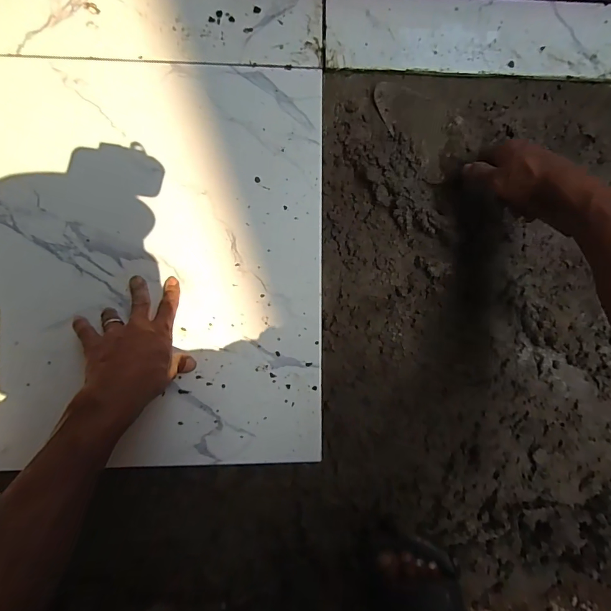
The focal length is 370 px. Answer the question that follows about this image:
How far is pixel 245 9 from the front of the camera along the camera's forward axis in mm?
474

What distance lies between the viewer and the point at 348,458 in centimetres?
46.6

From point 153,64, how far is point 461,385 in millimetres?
564

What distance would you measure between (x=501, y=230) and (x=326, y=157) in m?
0.25

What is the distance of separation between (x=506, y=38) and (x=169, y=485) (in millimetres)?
707

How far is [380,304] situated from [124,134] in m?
0.38

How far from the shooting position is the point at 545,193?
337 mm

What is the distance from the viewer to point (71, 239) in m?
0.47

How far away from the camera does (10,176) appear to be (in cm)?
47.9

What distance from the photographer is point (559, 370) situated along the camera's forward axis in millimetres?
458

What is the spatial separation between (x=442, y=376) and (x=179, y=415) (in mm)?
320

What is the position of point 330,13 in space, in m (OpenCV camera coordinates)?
(0.035, -0.392, 0.474)

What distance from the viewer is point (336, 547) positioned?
479mm

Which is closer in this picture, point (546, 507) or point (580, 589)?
point (546, 507)

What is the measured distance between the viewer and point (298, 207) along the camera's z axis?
46.6cm

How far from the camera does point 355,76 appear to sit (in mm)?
473

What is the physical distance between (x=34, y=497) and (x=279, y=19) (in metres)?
0.56

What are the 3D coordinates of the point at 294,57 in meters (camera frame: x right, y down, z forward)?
(-0.013, -0.327, 0.473)

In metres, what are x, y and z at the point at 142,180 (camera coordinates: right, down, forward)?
(-0.197, -0.156, 0.472)
